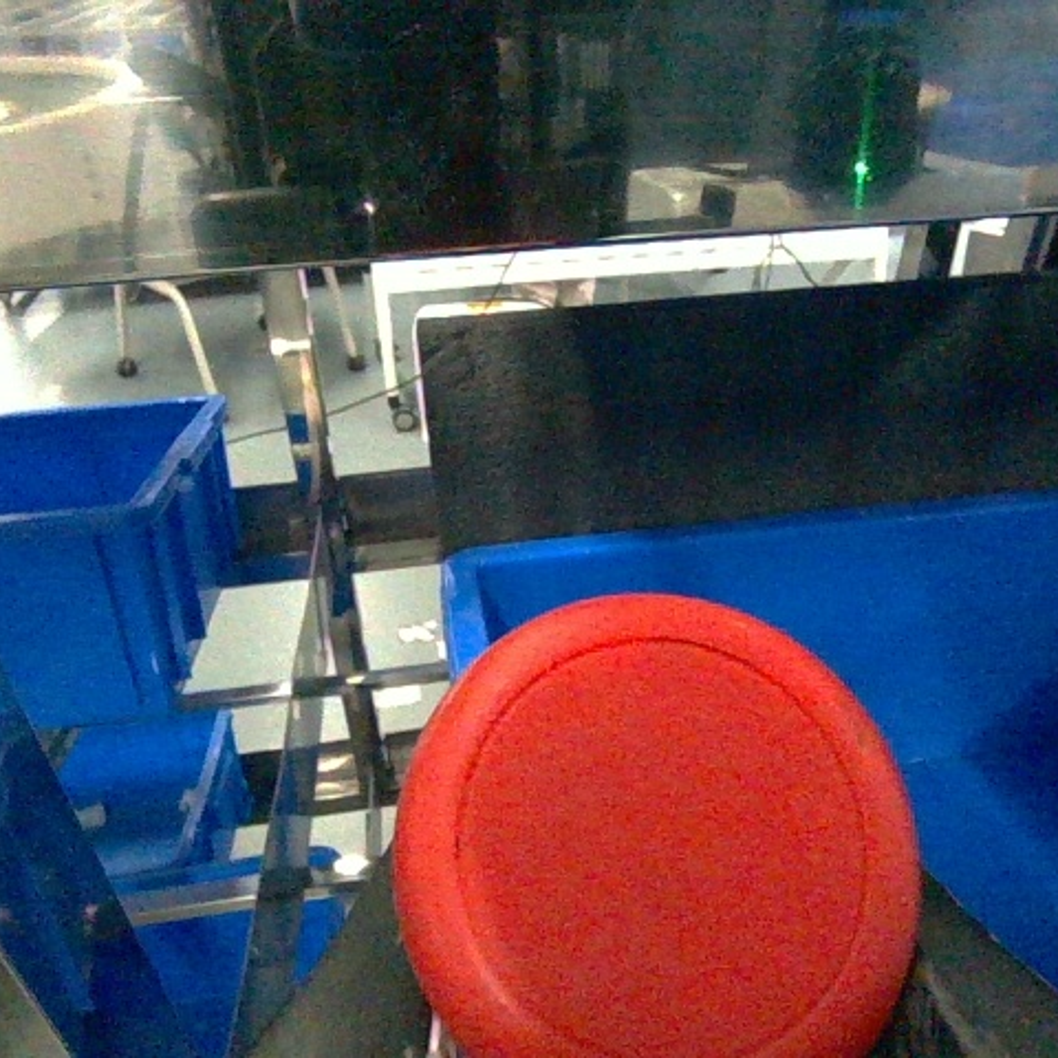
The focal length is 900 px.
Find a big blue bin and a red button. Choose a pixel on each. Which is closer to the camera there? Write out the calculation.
Big blue bin: pixel (1050, 640), depth ≈ 49.8 cm
Red button: pixel (657, 834), depth ≈ 6.5 cm
Depths: 6.5 < 49.8
Closer: red button
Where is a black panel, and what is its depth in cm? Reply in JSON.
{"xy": [807, 411], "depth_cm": 43.4}
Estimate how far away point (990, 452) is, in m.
0.46
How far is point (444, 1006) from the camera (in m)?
0.06
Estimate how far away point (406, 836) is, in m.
0.07
